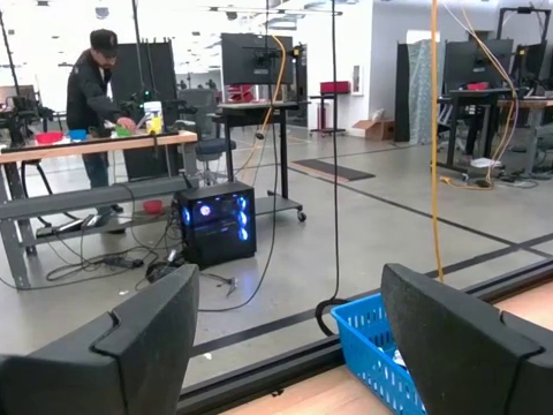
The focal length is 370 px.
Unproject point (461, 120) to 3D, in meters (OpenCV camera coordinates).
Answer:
(1.773, -0.836, 3.688)

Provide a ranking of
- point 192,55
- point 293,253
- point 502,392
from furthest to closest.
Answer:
point 192,55
point 293,253
point 502,392

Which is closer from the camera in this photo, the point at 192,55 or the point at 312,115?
the point at 192,55

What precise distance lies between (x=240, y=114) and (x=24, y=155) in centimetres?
123.7

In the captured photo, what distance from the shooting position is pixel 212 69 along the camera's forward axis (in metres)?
4.02

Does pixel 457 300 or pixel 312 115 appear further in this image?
pixel 312 115

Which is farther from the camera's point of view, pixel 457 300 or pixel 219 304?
pixel 219 304

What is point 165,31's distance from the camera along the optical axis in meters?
3.76

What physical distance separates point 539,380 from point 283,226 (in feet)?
7.85

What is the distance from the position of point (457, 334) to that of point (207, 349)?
1403mm

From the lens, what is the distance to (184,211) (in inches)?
77.79

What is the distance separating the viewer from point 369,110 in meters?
4.65

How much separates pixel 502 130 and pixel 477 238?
164.4 cm

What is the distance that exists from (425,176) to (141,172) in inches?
94.41

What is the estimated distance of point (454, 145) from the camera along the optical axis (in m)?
3.54

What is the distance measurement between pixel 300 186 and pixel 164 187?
156.2 centimetres

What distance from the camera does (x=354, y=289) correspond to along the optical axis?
5.526 ft

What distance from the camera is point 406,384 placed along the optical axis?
0.26 metres

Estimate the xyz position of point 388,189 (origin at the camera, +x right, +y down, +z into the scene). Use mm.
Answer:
(889, -142, 3029)

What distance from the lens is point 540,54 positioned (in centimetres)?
320.2

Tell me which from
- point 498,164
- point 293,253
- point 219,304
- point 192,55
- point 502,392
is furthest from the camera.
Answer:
point 192,55

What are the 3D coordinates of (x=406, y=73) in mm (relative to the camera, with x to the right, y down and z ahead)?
(1494, -1554, 4411)

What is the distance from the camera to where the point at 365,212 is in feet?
8.42
